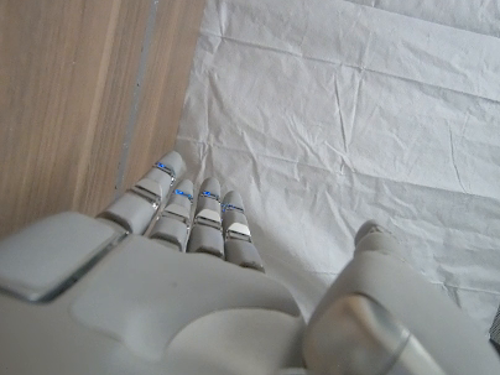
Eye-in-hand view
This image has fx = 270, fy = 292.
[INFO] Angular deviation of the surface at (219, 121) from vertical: 2°
